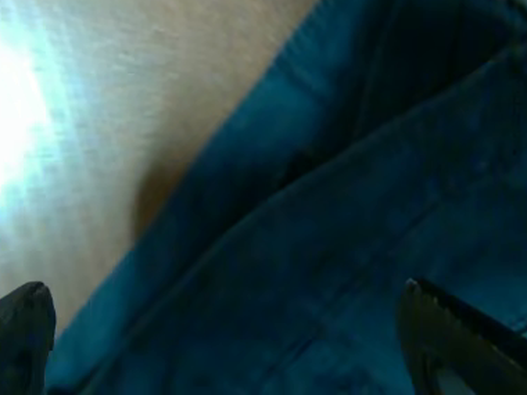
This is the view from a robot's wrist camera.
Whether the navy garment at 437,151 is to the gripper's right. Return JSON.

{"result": true}

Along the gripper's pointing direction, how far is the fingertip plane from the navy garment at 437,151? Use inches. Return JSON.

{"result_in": 2.4}

